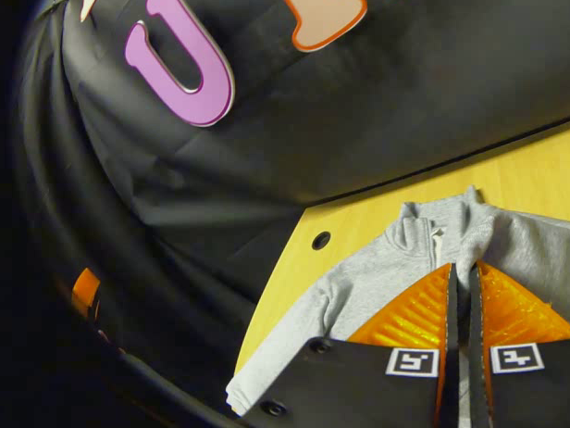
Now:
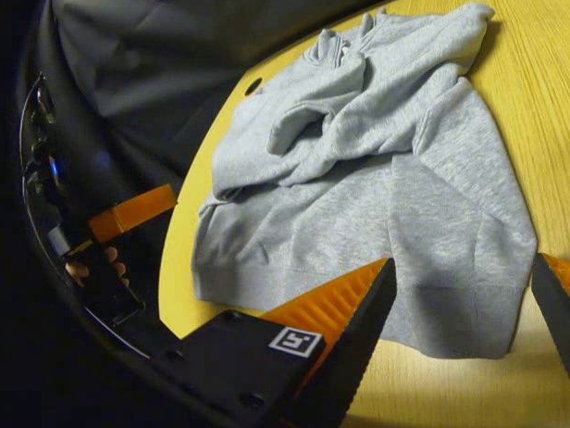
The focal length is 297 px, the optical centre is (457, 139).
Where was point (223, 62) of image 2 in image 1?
[279, 200]
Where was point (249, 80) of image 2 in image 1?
[313, 228]
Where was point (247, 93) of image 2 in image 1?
[314, 246]
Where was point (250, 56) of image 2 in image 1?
[310, 200]
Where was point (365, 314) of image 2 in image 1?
on the gripper
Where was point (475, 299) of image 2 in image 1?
out of view
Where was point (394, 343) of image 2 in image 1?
out of view
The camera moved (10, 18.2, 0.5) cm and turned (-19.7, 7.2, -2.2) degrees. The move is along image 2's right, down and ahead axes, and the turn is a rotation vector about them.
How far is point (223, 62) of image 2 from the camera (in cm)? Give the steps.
Match in image 1: (279, 200)
Lens distortion: too large to triangulate
Depth by eye: about 58.9 cm
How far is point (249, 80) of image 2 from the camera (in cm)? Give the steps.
Match in image 1: (313, 228)
Lens distortion: too large to triangulate
Depth by eye: about 61.6 cm
